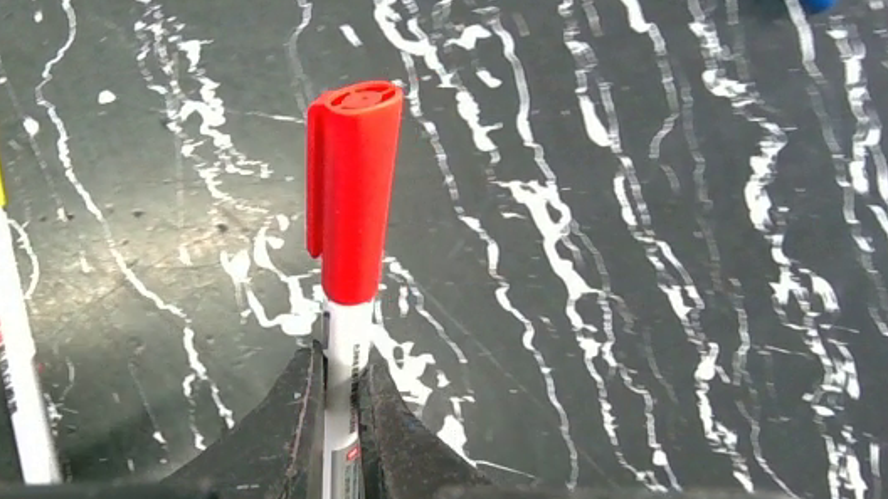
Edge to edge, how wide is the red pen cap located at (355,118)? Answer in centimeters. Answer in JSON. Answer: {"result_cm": 1.4}
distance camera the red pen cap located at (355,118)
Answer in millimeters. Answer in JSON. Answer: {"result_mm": 99}
